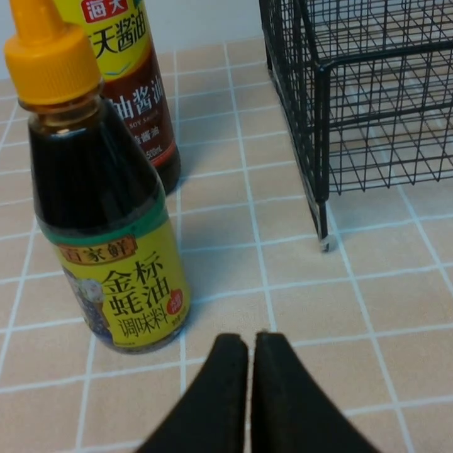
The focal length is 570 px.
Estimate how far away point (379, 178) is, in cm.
36.1
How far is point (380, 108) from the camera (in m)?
0.421
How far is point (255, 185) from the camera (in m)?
0.375
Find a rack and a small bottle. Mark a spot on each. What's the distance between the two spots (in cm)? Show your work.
Rack: pixel (450, 121), depth: about 40.4 cm
Small bottle: pixel (98, 189), depth: about 21.8 cm
Offset across the image: about 21.3 cm
Depth offset = 40.4 - 21.8 = 18.6 cm
Straight-line distance = sqrt(offset across the image^2 + depth offset^2) = sqrt(21.3^2 + 18.6^2) = 28.3 cm
